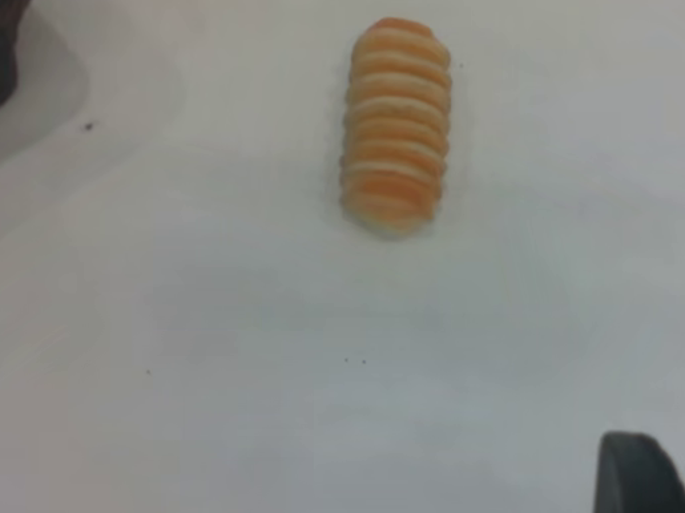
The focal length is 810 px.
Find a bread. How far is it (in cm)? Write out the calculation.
Pixel: (397, 124)
Edges: (345, 122), (448, 130)
Size in the image = √((448 − 345)² + (130 − 122)²) = 103 px
Actual size ≈ 6.1 cm
Distance = focal length × actual size ÷ size in the image = 810 × 6.1 ÷ 103 = 48.0 cm
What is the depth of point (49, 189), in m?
0.486
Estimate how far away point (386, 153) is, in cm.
45.5
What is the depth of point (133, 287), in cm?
45.9
